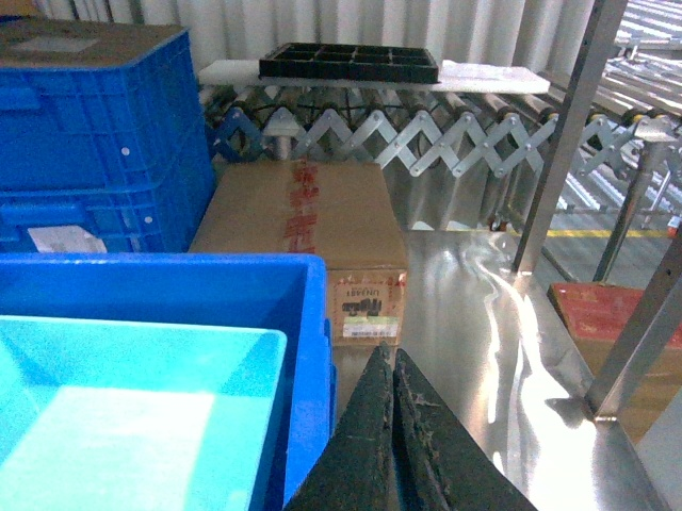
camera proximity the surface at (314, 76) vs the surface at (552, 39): The surface at (314, 76).
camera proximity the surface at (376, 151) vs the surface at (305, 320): The surface at (305, 320).
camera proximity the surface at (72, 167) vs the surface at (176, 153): The surface at (72, 167).
